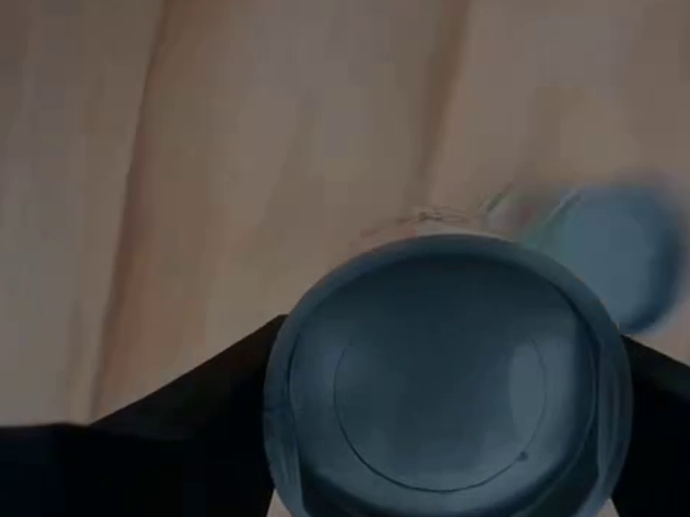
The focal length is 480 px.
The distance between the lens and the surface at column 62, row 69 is 0.20 metres.
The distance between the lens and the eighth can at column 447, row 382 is 0.08 metres.
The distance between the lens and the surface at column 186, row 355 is 0.23 metres.
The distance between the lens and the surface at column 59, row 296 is 0.22 metres.
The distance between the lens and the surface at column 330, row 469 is 0.08 metres.
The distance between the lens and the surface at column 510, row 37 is 0.22 metres.
